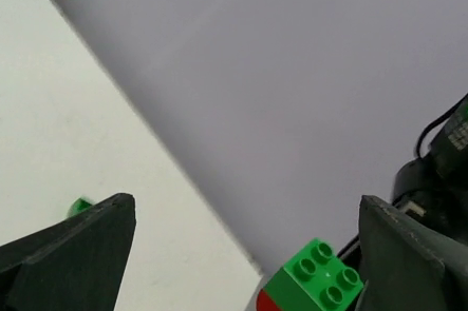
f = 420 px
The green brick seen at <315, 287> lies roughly 6.1 centimeters from the fingertips.
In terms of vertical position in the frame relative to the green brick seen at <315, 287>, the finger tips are further up.
